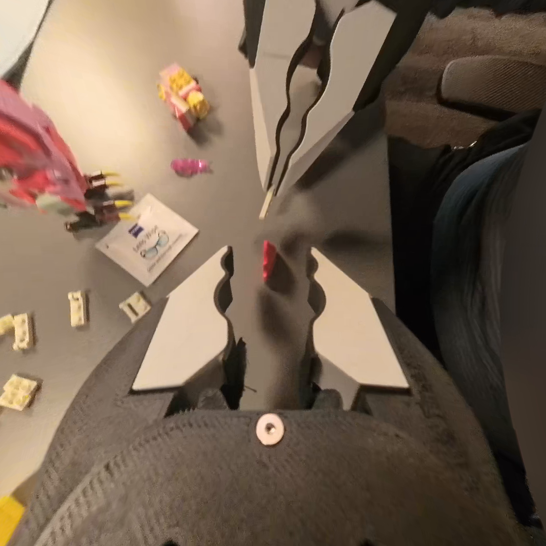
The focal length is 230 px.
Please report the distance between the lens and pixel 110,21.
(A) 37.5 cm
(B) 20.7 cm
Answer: B
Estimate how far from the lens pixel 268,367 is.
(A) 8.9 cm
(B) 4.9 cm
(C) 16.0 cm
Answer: C
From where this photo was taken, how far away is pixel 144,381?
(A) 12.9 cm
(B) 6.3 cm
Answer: B
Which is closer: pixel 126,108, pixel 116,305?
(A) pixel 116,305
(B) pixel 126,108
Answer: A
